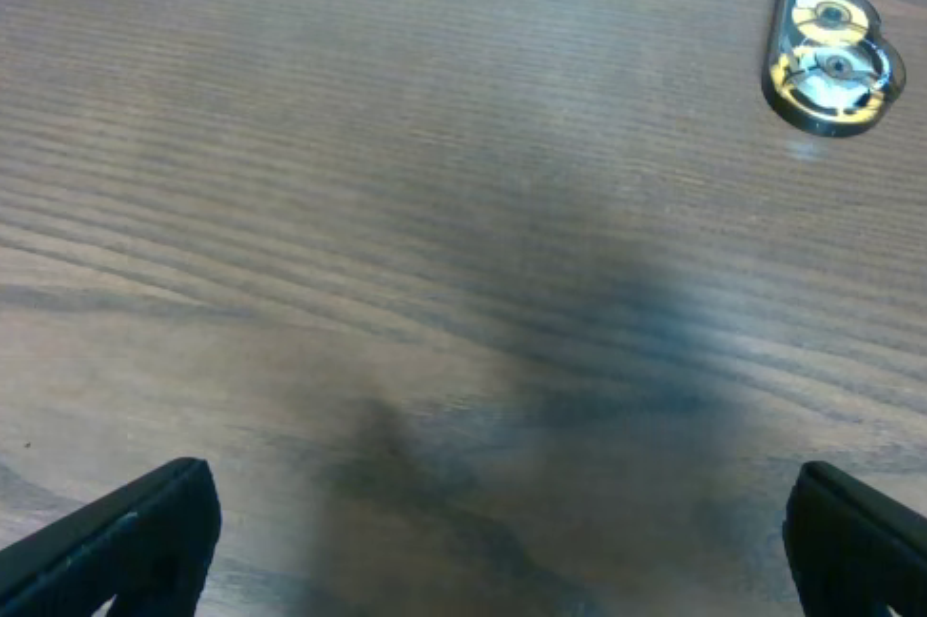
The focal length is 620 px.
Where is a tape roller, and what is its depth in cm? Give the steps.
Pixel: (832, 67)
Edges: (777, 15), (884, 113)
Apparent size = sqrt((884 - 777)^2 + (113 - 15)^2) = 145 px
Actual size: about 5.6 cm
Depth = focal length * actual size / apparent size = 620 * 5.6 / 145 = 23.9 cm
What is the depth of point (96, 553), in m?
0.07
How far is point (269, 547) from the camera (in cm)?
16.3
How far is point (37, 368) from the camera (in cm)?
18.6
